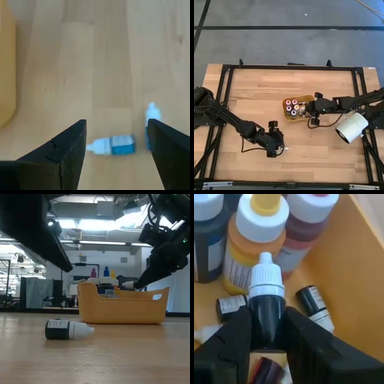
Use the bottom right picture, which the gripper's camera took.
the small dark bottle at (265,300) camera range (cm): 9
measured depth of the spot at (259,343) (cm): 9
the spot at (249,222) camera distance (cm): 11
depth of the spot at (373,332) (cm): 17
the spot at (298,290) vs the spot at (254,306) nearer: spot at (254,306)
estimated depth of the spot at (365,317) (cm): 18
